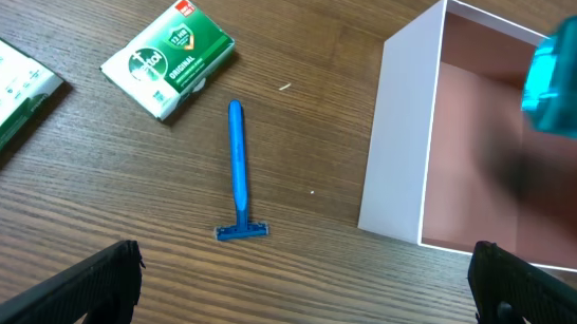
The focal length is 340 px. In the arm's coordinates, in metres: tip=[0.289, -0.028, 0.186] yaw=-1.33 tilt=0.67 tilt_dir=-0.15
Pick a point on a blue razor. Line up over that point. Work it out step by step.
Blue razor: pixel (246, 229)
Spot straight below the gripper: (236, 214)
Error right in the picture ≈ 0.008 m
Error up in the picture ≈ -0.012 m
Picture right, in the arm's axes = (cos(yaw), sin(yaw)) = (cos(-1.33), sin(-1.33)) = (0.238, -0.971)
Picture up, in the arm's axes = (-sin(yaw), cos(yaw)) = (0.971, 0.238)
Move = error right × picture right + error up × picture up = 0.008 × (0.238, -0.971) + (-0.012) × (0.971, 0.238) = (-0.010, -0.011) m
Target = tip + move = (0.289, -0.028) + (-0.010, -0.011) = (0.279, -0.039) m
Length of the move = √((-0.010)² + (-0.011)²) = 0.015 m
Lined up before the move (within 0.02 m)? 0.015 < 0.02, so yes
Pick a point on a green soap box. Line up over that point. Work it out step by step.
Green soap box: pixel (12, 82)
Spot straight below the gripper: (236, 214)
Error right in the picture ≈ -0.155 m
Error up in the picture ≈ 0.087 m
Picture right, in the arm's axes = (cos(yaw), sin(yaw)) = (cos(-1.33), sin(-1.33)) = (0.238, -0.971)
Picture up, in the arm's axes = (-sin(yaw), cos(yaw)) = (0.971, 0.238)
Move = error right × picture right + error up × picture up = -0.155 × (0.238, -0.971) + 0.087 × (0.971, 0.238) = (0.048, 0.171) m
Target = tip + move = (0.289, -0.028) + (0.048, 0.171) = (0.337, 0.143) m
Length of the move = √(0.048² + 0.171²) = 0.178 m
Lined up before the move (within 0.02 m)? 0.178 ≥ 0.02, so no
